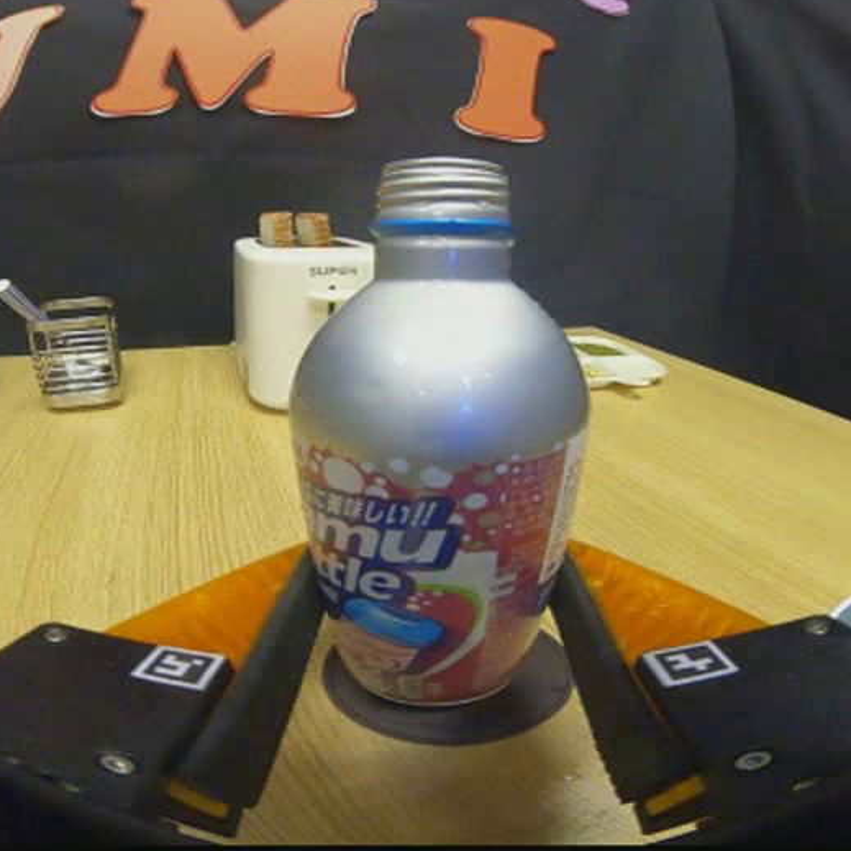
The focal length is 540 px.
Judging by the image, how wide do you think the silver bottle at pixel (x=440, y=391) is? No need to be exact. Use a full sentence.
The width across the silver bottle at pixel (x=440, y=391) works out to 61 mm.
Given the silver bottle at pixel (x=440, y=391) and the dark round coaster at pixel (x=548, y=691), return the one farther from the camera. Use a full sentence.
Measured from the camera, the farther of the silver bottle at pixel (x=440, y=391) and the dark round coaster at pixel (x=548, y=691) is the dark round coaster.
